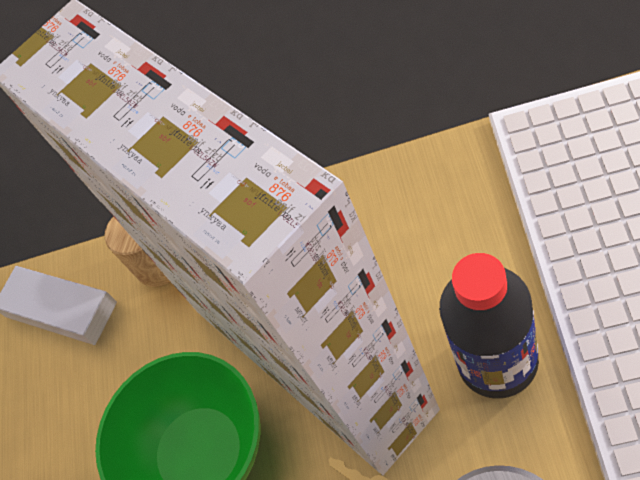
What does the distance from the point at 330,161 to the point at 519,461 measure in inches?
49.14

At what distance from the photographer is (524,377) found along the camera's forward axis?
1.923 ft

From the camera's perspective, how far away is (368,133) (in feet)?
5.900

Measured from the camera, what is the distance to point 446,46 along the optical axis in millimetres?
1856

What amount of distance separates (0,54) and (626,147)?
1.869 m

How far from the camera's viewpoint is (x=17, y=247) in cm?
188.3

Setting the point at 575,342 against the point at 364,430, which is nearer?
the point at 364,430

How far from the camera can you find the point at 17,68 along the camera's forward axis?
1.471 feet

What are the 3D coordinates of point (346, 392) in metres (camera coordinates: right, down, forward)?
(0.014, 0.081, 0.483)

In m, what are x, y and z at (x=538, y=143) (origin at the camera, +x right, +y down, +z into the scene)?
(0.163, -0.072, 0.676)

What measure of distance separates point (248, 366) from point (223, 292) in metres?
0.238

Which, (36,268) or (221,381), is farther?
(36,268)

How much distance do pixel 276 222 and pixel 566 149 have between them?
36.8 cm

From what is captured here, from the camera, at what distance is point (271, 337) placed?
0.433 m

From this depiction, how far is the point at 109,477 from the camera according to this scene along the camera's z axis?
0.604 metres

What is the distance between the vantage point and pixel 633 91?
2.211 ft

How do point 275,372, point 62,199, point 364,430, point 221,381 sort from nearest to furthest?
1. point 364,430
2. point 275,372
3. point 221,381
4. point 62,199
